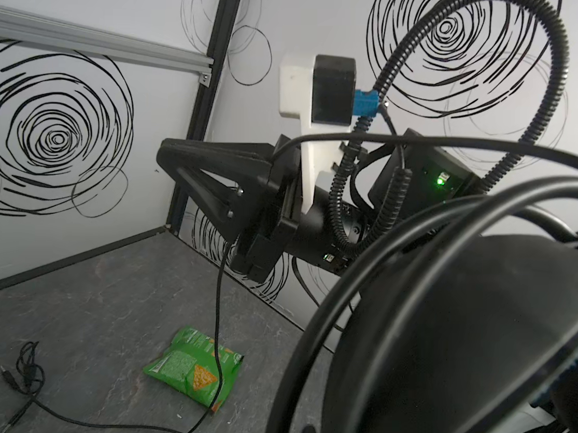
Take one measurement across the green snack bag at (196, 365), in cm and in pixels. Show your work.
Real span ≈ 13.2 cm
Endpoints: (167, 349), (232, 385)
Span in pixels = √((232 − 167)² + (385 − 349)²) = 74 px
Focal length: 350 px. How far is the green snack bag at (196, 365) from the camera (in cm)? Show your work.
Depth = focal length × real span ÷ span in pixels = 350 × 13.2 ÷ 74 = 62.4 cm
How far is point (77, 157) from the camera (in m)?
0.662
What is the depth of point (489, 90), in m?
0.627
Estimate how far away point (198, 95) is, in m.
0.833
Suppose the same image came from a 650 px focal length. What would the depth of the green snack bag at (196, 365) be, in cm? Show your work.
Depth = focal length × real span ÷ span in pixels = 650 × 13.2 ÷ 74 = 115.9 cm
